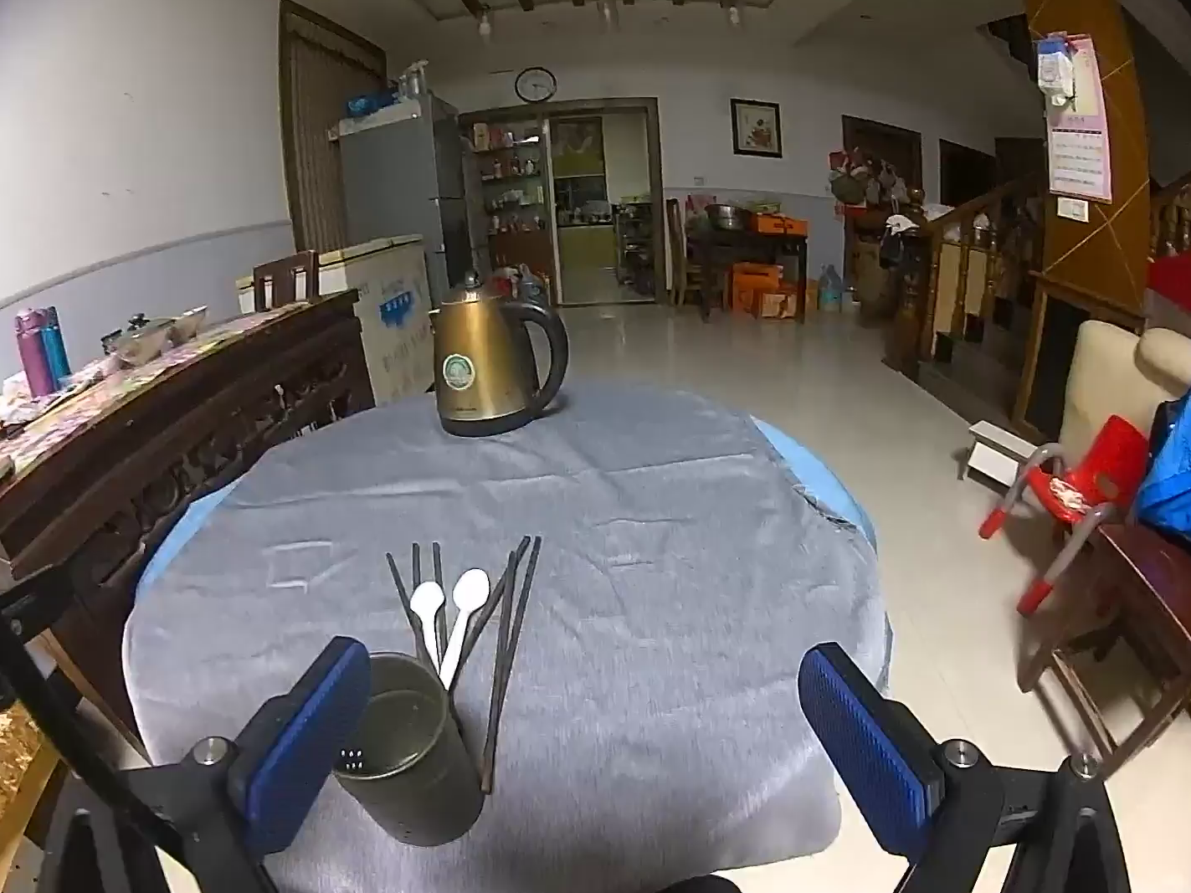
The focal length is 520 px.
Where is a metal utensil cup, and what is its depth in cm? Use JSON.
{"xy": [407, 764], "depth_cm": 20.0}
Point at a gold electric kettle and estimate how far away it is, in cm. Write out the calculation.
Location: (486, 375)
Endpoints: (498, 293), (504, 431)
Size in pixels = √((504 - 498)² + (431 - 293)²) = 138 px
Physical size ≈ 19.9 cm
Depth = focal length · physical size / size in pixels = 520 · 19.9 / 138 = 75.0 cm
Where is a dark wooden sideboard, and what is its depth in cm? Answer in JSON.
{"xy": [263, 379], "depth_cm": 77.5}
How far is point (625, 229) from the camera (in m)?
4.62
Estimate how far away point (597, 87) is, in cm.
357.4
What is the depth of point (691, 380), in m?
2.64
